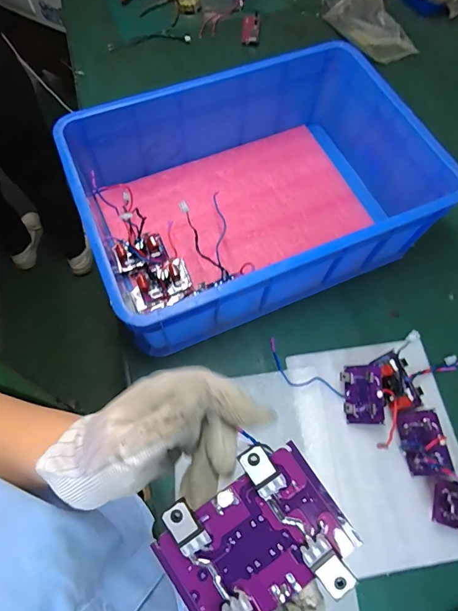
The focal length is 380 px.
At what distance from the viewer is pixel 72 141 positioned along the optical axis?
0.69 m

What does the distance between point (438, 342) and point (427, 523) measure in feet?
1.02

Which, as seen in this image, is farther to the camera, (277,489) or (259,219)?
(259,219)

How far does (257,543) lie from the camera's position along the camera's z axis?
21.5 cm

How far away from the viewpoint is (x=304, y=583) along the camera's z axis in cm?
21.2

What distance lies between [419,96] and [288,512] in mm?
1345

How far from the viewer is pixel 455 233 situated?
33.46 inches

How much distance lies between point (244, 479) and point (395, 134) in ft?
2.48

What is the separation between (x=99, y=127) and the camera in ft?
2.28

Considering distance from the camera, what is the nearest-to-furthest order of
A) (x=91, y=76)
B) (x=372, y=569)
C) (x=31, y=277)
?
1. (x=372, y=569)
2. (x=91, y=76)
3. (x=31, y=277)

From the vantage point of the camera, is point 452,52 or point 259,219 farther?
point 452,52

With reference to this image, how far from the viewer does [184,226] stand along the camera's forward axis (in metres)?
0.80

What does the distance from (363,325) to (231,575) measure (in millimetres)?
616

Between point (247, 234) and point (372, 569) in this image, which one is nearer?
point (372, 569)

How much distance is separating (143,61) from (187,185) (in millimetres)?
517

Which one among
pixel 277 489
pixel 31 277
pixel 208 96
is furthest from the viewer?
pixel 31 277

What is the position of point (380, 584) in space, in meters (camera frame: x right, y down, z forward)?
(0.223, 0.411, 0.584)

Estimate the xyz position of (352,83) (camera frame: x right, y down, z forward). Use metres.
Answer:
(0.255, -0.458, 0.777)

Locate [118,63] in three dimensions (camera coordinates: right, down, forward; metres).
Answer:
(-0.313, -0.685, 1.052)

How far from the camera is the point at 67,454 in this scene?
0.815 ft

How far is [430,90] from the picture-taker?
45.24 inches

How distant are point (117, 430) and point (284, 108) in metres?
0.85

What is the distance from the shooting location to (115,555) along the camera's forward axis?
30.7cm
